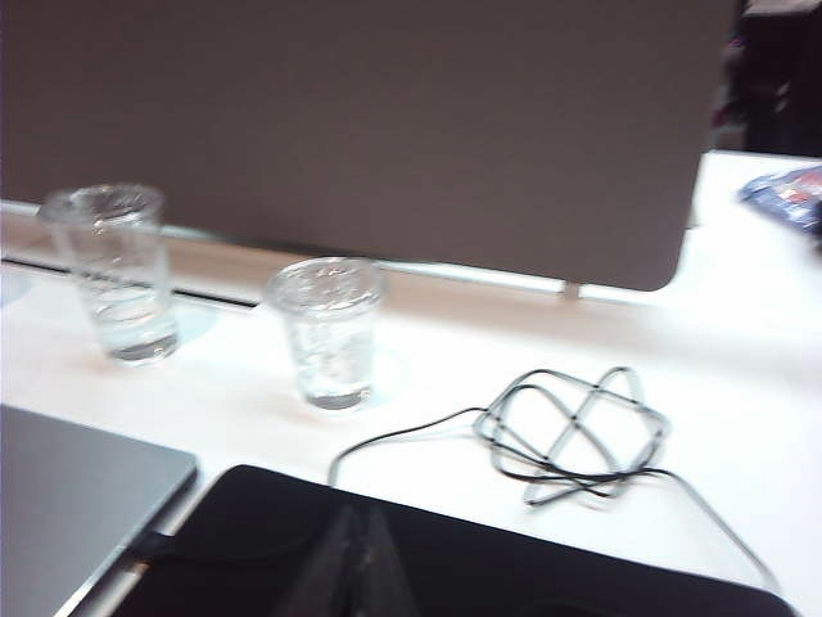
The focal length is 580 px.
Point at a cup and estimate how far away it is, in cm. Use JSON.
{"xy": [104, 228], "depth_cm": 46.1}
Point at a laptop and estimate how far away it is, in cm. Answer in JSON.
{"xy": [81, 487], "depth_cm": 38.1}
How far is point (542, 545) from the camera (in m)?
0.359
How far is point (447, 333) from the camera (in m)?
0.583
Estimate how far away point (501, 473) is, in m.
0.416
